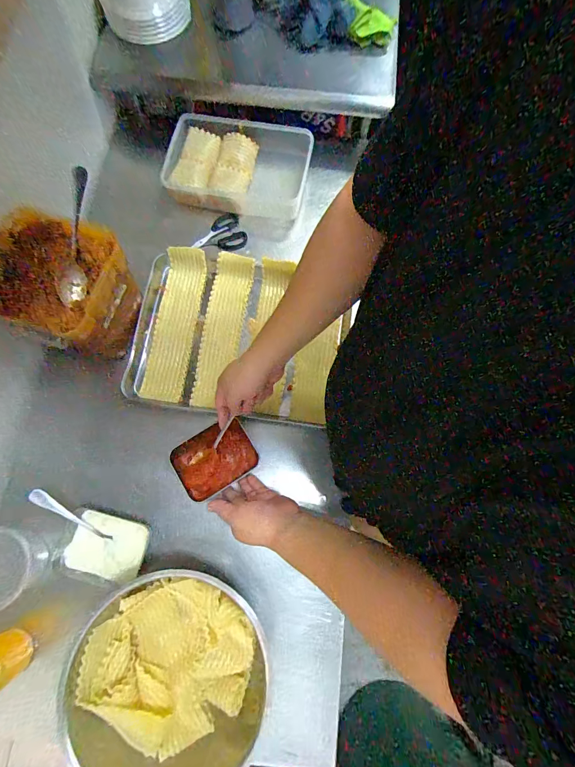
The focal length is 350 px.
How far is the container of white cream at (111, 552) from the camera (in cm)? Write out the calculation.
Edges: (73, 536), (144, 558)
Actual size across the view: about 12.2 cm
Size in the image = sqrt((144 - 73)^2 + (558 - 536)^2) = 74 px
Depth = focal length * actual size / size in the image = 350 * 12.2 / 74 = 57.7 cm
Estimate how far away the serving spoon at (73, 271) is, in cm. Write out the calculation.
Edges: (74, 168), (74, 307)
Actual size across the view: about 21.0 cm
Size in the image = 307 - 168 = 139 px
Depth = focal length * actual size / size in the image = 350 * 21.0 / 139 = 52.9 cm
